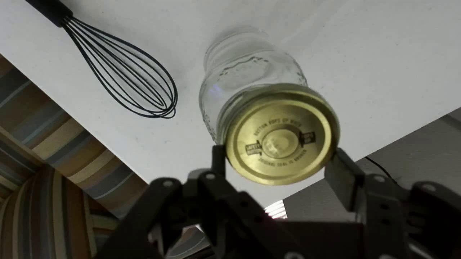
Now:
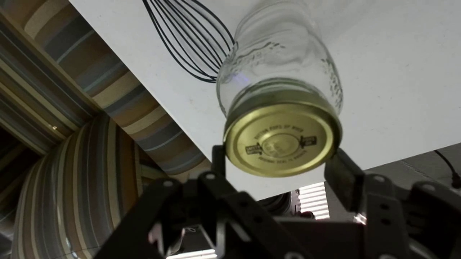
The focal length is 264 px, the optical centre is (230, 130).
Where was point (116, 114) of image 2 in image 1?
[60, 164]
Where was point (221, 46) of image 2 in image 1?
[161, 85]
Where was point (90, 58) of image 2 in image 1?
[27, 109]
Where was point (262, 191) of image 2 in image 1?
hidden
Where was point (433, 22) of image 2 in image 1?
[335, 51]
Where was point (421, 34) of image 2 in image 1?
[328, 61]
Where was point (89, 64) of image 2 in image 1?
[27, 115]
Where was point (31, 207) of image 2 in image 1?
out of view
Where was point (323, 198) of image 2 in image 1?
hidden
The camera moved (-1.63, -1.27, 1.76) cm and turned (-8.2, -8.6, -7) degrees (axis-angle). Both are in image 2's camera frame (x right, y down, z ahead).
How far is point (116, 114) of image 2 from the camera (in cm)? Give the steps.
Same point in image 1: (60, 164)
Lens distortion: small
Corrected for the turn = (60, 164) rotated by (8.2, 8.6, 7) degrees = (111, 108)
Shift in y = 108 - 114 = -6 px, too small to triangulate
Depth ≈ 45.5 cm
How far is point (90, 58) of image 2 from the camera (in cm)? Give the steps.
Same point in image 1: (27, 109)
Lens distortion: small
Corrected for the turn = (27, 109) rotated by (8.2, 8.6, 7) degrees = (85, 53)
Shift in x = 85 - 90 = -5 px, too small to triangulate
Depth ≈ 39.7 cm
